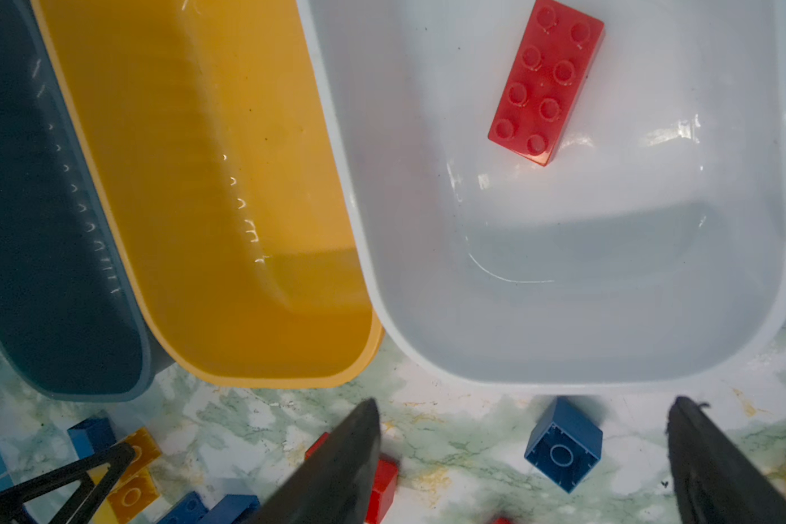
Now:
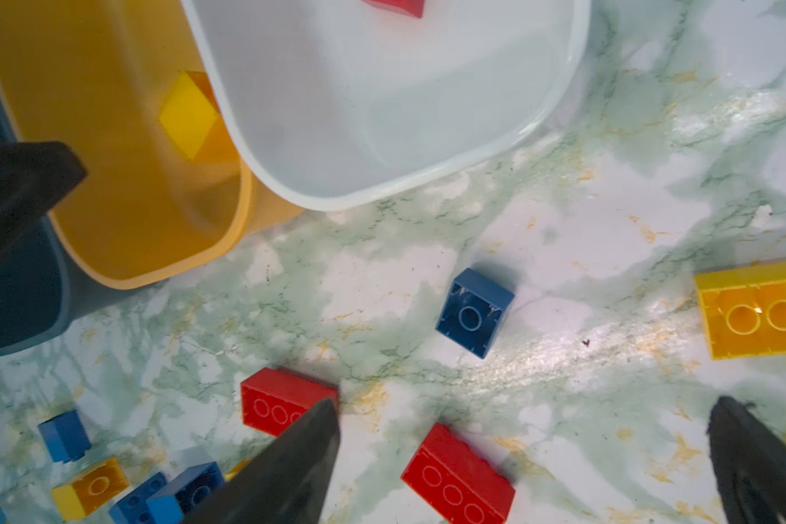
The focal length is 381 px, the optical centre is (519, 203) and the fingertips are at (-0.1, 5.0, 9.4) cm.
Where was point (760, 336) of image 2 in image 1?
out of view
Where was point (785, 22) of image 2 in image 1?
out of view
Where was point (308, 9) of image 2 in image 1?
[430, 123]
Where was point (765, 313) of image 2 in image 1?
out of view
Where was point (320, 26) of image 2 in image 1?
[439, 141]
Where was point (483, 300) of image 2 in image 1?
[576, 442]
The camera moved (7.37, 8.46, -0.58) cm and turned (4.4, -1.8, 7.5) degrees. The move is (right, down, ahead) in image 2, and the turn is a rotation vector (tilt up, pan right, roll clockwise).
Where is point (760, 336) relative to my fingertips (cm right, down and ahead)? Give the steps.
In image 1: out of view, so can't triangulate
Depth: about 16.6 cm
Right of the camera: about 10.5 cm
Down from the camera: about 5.4 cm
From the fingertips = (right, down, depth) - fingertips = (10.5, 5.4, 16.6) - (-0.1, 5.0, 9.4) = (10.6, 0.4, 7.2) cm
Between the fingers? no
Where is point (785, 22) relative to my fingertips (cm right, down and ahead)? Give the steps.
In image 1: out of view, so can't triangulate
Depth: about 16.3 cm
Right of the camera: about 11.4 cm
Down from the camera: about -7.3 cm
From the fingertips = (right, down, depth) - fingertips = (11.4, -7.3, 16.3) - (-0.1, 5.0, 9.4) = (11.5, -12.3, 6.9) cm
Between the fingers? no
